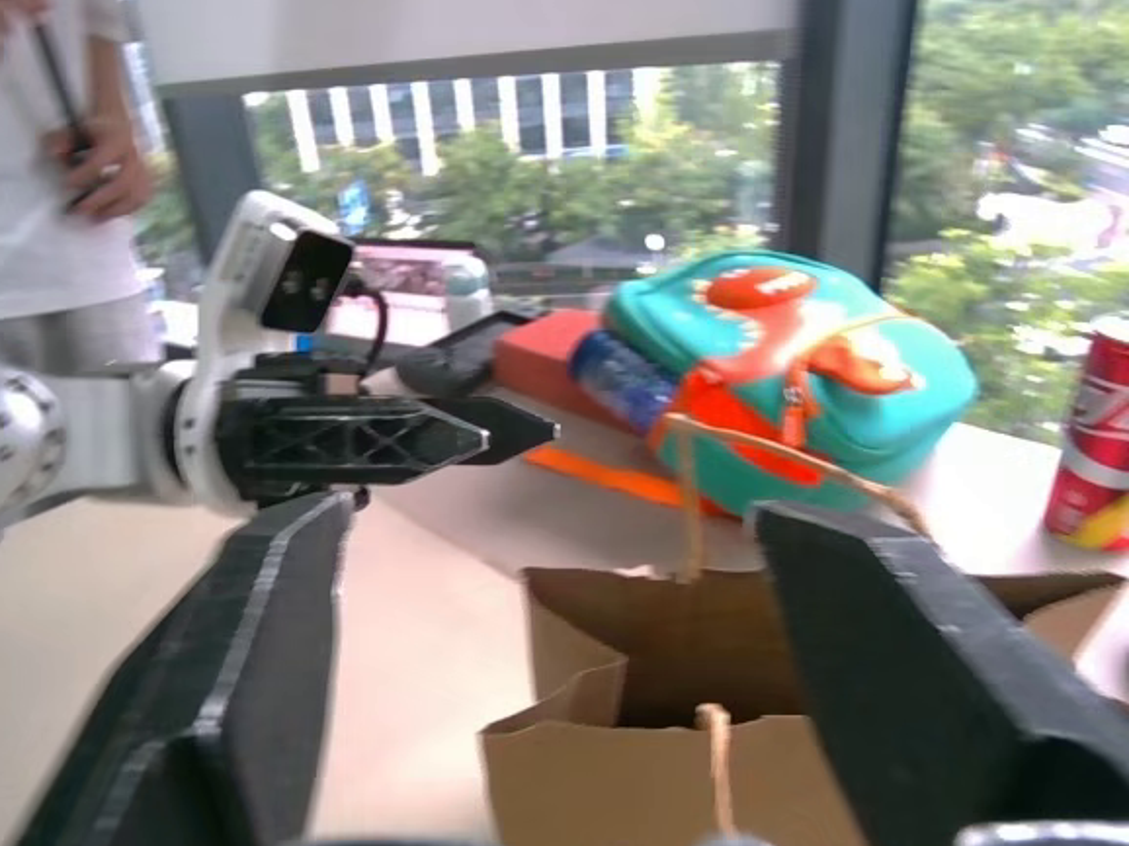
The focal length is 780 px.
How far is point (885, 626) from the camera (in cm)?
7.4
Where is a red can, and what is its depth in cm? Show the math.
Pixel: (1087, 510)
Endpoints: (1086, 358), (1086, 548)
Size in the image = 548 − 358 = 190 px
True size ≈ 11.8 cm
Depth = focal length × true size ÷ size in the image = 780 × 11.8 ÷ 190 = 48.4 cm
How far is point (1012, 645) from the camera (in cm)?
6.5
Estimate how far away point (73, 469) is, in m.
0.316
